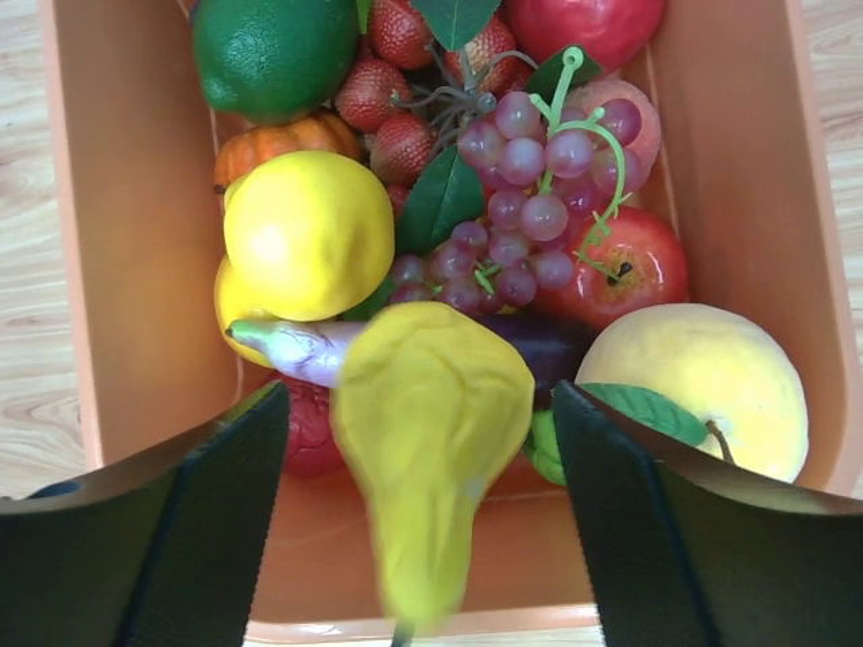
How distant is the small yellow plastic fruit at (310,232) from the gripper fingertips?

8.4 centimeters

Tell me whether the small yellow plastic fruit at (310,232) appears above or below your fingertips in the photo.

above

